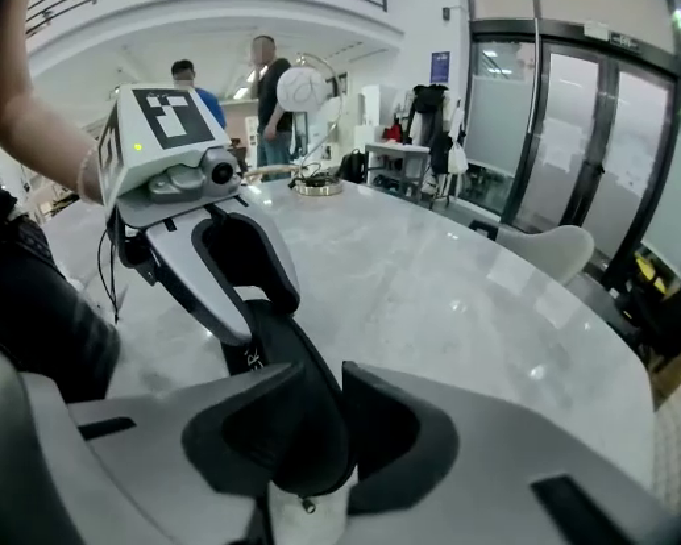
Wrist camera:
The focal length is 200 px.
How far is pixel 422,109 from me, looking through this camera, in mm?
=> 1992 mm
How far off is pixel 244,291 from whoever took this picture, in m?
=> 0.260 m
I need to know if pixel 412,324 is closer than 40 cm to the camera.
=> Yes
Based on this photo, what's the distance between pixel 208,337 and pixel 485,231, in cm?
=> 98.8 cm
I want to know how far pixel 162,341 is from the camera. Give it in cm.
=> 18.0 cm
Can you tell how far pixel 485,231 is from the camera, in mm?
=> 753 mm
